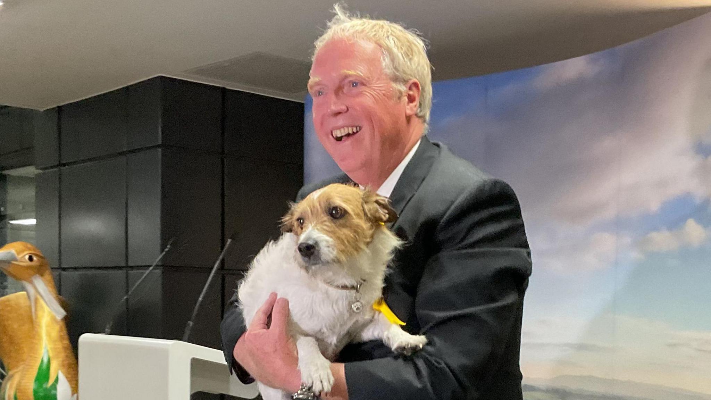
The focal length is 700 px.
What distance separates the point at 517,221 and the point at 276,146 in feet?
12.2

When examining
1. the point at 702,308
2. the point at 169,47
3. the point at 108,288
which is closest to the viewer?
the point at 702,308

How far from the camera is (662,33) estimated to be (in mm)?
3184

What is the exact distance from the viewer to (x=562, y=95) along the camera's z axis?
3533mm

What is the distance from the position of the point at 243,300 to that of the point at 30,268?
320 cm

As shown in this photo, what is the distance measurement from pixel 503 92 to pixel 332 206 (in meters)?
2.76

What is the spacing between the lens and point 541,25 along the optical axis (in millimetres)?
3459

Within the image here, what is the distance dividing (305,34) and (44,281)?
2.15m

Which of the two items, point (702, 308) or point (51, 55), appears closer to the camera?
point (702, 308)

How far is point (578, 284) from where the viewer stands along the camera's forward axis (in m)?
3.43

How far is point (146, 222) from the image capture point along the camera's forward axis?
4.34 meters

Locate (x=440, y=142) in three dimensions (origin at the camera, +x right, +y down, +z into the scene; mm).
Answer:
(165, -112, 1369)

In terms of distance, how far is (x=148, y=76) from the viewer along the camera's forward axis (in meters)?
4.34

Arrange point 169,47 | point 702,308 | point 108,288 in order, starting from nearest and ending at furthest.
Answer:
point 702,308 < point 169,47 < point 108,288

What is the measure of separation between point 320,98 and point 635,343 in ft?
8.15

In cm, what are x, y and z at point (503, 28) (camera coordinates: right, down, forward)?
(74, -86, 351)

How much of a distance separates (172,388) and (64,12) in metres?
1.90

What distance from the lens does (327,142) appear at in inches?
51.0

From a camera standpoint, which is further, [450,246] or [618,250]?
[618,250]

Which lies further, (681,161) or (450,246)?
(681,161)

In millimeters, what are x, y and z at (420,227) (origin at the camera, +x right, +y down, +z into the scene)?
(111, 47, 1198)

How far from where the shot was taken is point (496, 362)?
1165 millimetres

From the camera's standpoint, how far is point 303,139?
4727mm
